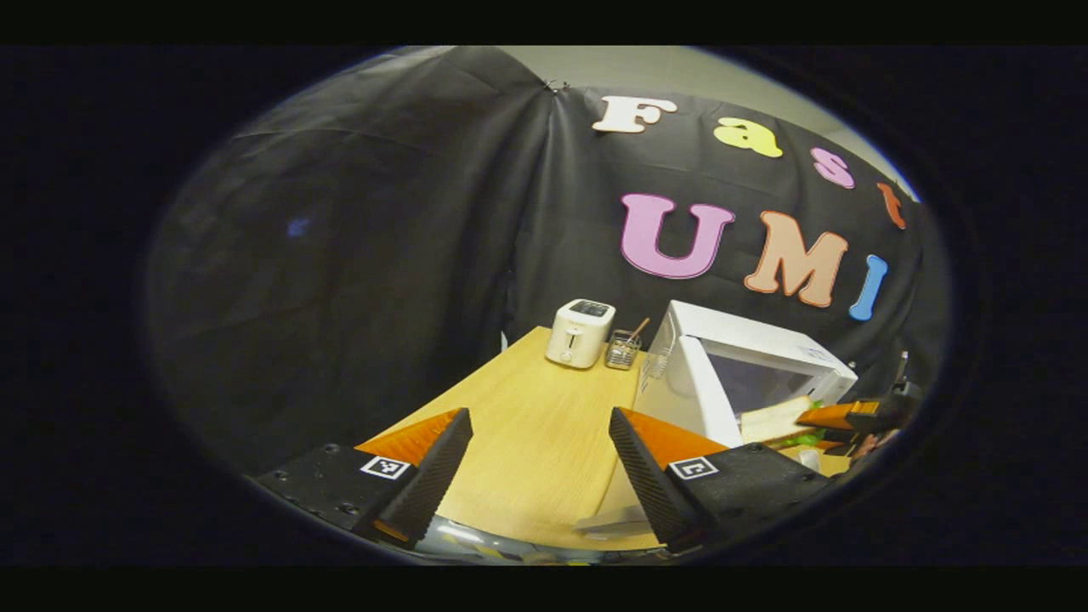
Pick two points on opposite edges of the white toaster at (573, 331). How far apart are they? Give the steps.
Physical size ≈ 12.8 cm
Opposite edges: (553, 325), (604, 340)
Size in the image = √((604 - 553)² + (340 - 325)²) = 53 px
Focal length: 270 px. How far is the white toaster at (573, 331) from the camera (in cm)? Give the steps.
Depth = focal length × physical size / size in the image = 270 × 12.8 / 53 = 65.2 cm
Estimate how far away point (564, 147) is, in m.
0.717
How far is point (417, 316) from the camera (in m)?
0.574
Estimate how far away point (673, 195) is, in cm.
64.4
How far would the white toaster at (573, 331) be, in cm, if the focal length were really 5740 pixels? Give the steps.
Depth = focal length × physical size / size in the image = 5740 × 12.8 / 53 = 1386.3 cm
